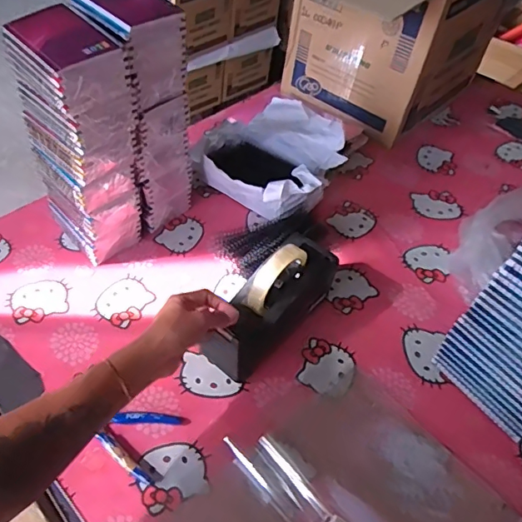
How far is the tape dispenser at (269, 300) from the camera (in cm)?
65.2
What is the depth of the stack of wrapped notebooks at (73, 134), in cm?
68.9
